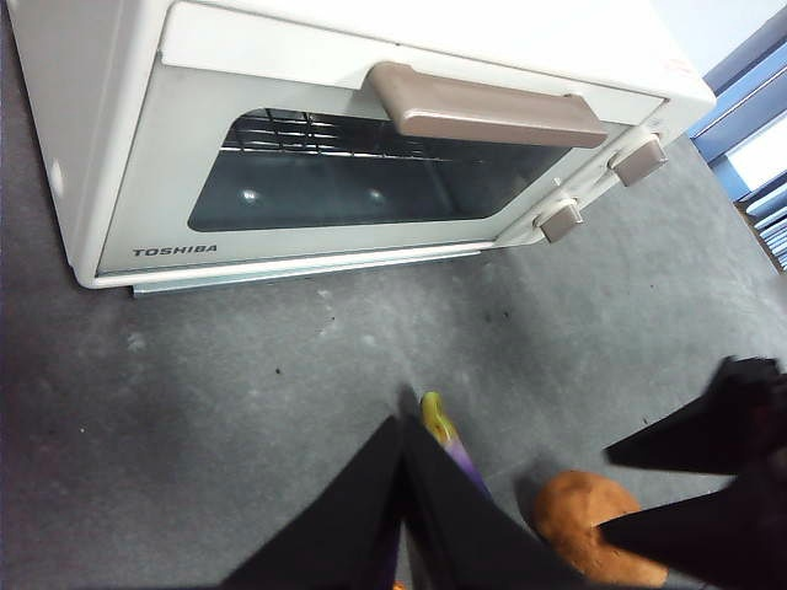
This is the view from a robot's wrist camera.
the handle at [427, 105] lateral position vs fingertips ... 8 millimeters to the right
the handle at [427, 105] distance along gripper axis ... 118 millimeters
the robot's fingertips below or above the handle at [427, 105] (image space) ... below
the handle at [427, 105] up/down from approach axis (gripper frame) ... 64 millimeters up
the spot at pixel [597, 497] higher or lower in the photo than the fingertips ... lower
